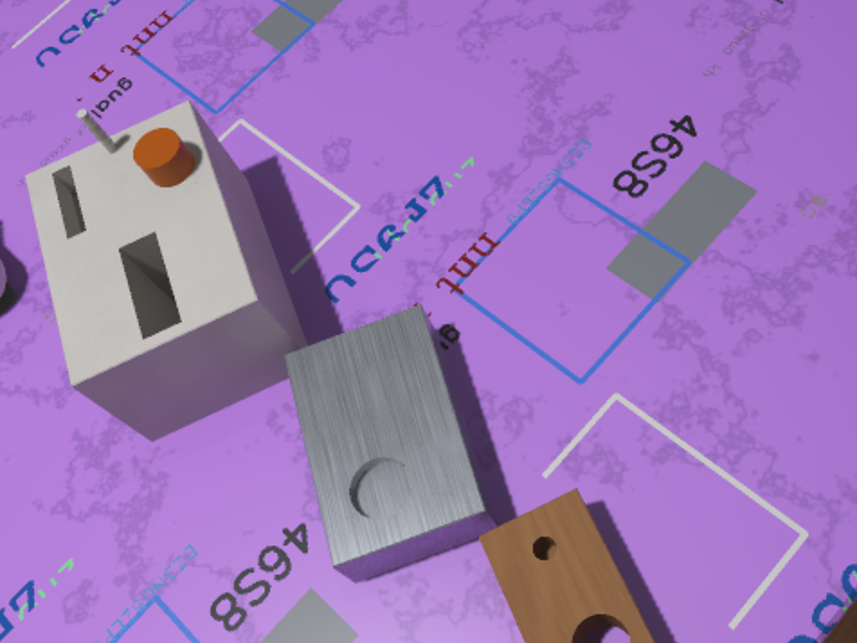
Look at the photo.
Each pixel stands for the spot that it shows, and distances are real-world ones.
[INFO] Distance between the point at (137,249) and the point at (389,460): 0.13m
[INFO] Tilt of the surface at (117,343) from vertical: 90 degrees
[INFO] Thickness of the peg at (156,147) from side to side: 0.02m
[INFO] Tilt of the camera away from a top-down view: 32 degrees
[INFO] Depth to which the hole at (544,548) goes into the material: 0.01m
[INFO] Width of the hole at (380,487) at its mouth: 0.02m
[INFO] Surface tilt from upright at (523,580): 90 degrees
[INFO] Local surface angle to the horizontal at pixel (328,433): 0 degrees
